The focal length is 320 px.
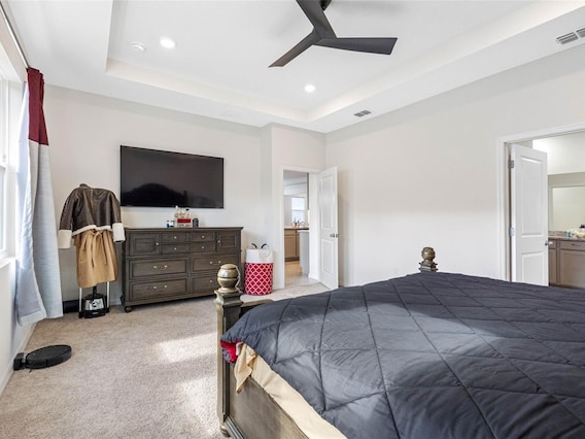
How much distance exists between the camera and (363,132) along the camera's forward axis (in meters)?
4.87

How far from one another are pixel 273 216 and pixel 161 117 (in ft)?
6.95

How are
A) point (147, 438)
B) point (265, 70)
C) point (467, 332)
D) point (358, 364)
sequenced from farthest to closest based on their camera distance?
point (265, 70) > point (147, 438) > point (467, 332) > point (358, 364)

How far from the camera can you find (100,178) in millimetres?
3983

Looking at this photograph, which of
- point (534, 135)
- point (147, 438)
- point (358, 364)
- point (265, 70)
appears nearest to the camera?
point (358, 364)

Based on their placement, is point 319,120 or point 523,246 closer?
point 523,246

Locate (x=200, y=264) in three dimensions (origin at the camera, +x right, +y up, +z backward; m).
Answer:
(-1.22, -0.59, -4.23)

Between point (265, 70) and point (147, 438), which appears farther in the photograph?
point (265, 70)

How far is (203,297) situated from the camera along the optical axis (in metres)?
4.42

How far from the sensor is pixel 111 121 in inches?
159

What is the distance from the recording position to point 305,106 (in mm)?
4801

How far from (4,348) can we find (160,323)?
1352mm

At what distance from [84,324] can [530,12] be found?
16.2 ft

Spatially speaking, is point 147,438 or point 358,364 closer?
point 358,364

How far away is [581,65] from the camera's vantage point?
2.82 meters

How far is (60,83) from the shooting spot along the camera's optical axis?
3.66 m

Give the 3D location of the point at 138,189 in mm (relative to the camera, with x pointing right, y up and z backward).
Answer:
(-2030, 401, -4212)

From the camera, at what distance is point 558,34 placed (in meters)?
2.62

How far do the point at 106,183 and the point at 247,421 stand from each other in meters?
3.64

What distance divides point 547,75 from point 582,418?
348 cm

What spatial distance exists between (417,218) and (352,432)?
3.71m

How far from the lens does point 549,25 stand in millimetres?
2499

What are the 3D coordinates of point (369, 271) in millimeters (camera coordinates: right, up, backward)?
(1142, -774, -4765)
